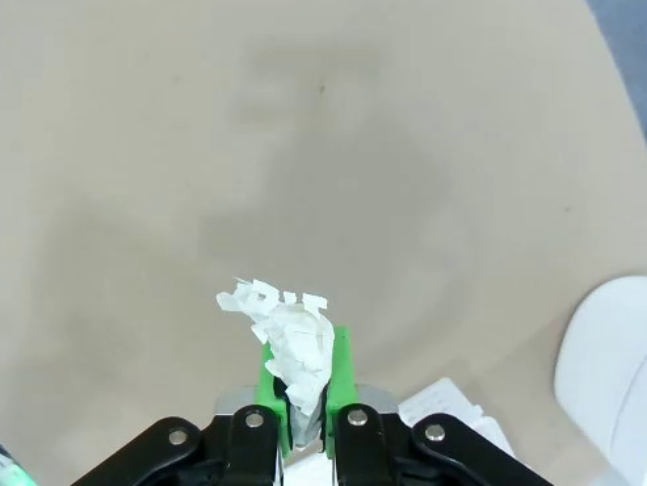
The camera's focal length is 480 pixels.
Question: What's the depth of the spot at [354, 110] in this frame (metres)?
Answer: Around 0.289 m.

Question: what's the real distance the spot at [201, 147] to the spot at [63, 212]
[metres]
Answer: Around 0.106 m.

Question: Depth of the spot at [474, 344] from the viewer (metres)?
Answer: Around 0.341 m.

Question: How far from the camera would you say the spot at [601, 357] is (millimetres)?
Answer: Around 293 mm.

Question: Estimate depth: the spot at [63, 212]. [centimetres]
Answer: Around 28.7 cm.

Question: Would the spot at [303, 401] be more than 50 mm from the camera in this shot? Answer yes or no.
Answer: Yes.

